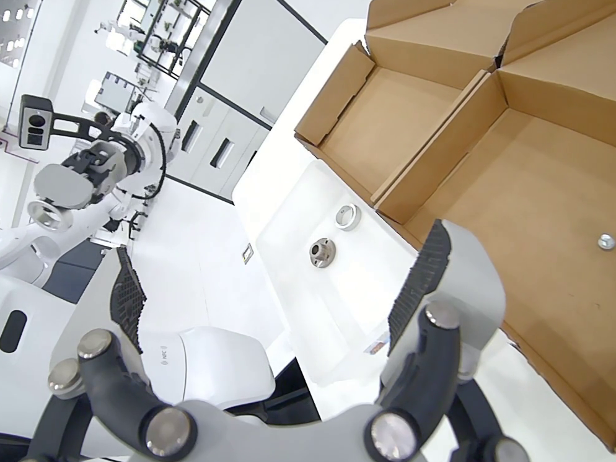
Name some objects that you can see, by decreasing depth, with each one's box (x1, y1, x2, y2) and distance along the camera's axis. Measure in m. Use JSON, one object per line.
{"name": "silver metal ring", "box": [335, 203, 361, 231], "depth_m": 0.523}
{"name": "white plastic tray", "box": [255, 160, 416, 385], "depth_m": 0.493}

